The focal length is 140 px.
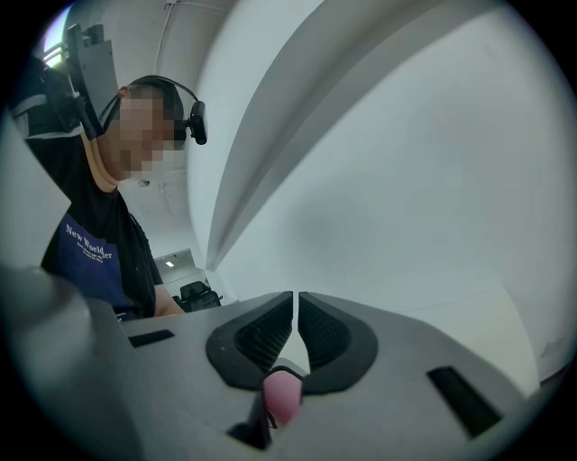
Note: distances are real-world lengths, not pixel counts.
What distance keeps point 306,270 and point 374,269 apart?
0.263 meters

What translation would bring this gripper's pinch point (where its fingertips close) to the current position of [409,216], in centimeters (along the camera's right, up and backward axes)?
(26.6, 7.7, -13.8)

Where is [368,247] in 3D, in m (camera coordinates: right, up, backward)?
(0.202, -0.052, -0.332)

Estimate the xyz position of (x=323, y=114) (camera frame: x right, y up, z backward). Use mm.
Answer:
(90, 331, -326)

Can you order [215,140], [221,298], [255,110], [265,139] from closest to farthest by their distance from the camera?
[255,110] → [265,139] → [215,140] → [221,298]

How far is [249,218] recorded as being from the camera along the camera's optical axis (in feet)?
2.580

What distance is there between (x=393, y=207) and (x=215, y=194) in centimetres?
75.7

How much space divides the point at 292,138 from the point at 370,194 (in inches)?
12.84

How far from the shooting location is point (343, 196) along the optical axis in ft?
1.157

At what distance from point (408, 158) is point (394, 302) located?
369 millimetres

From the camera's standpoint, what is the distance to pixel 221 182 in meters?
0.554

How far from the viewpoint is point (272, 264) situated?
2.334ft

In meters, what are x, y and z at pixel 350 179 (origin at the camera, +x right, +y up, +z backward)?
(0.151, 0.125, -0.328)

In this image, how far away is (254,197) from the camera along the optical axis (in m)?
0.691

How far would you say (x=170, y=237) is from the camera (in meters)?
2.607

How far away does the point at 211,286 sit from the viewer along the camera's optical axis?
2898 millimetres

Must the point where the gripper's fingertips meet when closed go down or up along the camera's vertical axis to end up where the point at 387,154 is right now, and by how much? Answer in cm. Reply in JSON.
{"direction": "up", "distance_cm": 21.8}

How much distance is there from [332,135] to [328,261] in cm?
38.7

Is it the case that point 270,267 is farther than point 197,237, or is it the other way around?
point 197,237

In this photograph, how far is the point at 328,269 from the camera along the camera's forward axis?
44.7cm

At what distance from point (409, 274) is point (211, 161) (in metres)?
0.919

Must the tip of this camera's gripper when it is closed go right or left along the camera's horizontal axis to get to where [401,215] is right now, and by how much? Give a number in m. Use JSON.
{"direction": "right", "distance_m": 0.253}

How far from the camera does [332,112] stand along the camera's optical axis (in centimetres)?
30.6

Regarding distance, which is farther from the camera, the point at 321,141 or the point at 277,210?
the point at 277,210

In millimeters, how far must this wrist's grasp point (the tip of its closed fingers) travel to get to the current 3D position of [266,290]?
865

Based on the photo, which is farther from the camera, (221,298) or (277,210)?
(221,298)

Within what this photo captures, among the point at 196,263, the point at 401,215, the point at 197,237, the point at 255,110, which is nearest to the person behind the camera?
the point at 401,215
